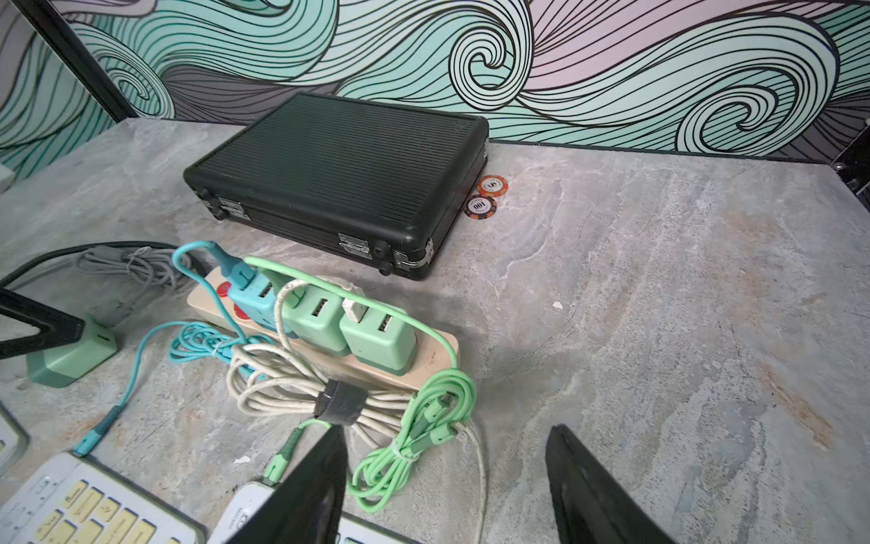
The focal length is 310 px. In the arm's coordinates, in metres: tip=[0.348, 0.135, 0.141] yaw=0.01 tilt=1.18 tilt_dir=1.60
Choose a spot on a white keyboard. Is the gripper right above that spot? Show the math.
White keyboard: at (98, 512)
Where the gripper would land: (457, 502)
Gap right in the picture ≈ -0.238 m
Gap up in the picture ≈ -0.006 m
Picture right, in the arm's axes = (cos(yaw), sin(yaw)) = (cos(0.01), sin(0.01)) = (1.000, 0.010)
Picture up, in the arm's axes = (-sin(yaw), cos(yaw)) = (-0.010, 1.000)
Move = gap right × picture right + gap up × picture up = -0.238 × (1.000, 0.010) + (-0.006) × (-0.010, 1.000) = (-0.238, -0.008) m
Goal = tip + move = (0.348, 0.135) + (-0.238, -0.008) = (0.110, 0.127) m
Length of the move = √((-0.238)² + (-0.008)²) = 0.238 m
Lined up (within 0.02 m)? 0.238 ≥ 0.02, so no
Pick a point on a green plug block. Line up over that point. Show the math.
Green plug block: at (382, 338)
Where the gripper would land: (457, 502)
Gap right in the picture ≈ -0.042 m
Gap up in the picture ≈ 0.069 m
Picture right, in the arm's axes = (cos(yaw), sin(yaw)) = (cos(0.01), sin(0.01)) = (1.000, 0.010)
Picture up, in the arm's axes = (-sin(yaw), cos(yaw)) = (-0.010, 1.000)
Move = gap right × picture right + gap up × picture up = -0.042 × (1.000, 0.010) + 0.069 × (-0.010, 1.000) = (-0.043, 0.069) m
Goal = tip + move = (0.348, 0.135) + (-0.043, 0.069) = (0.305, 0.204) m
Length of the move = √((-0.043)² + 0.069²) = 0.081 m
Already lined up (within 0.02 m)? 0.081 ≥ 0.02, so no
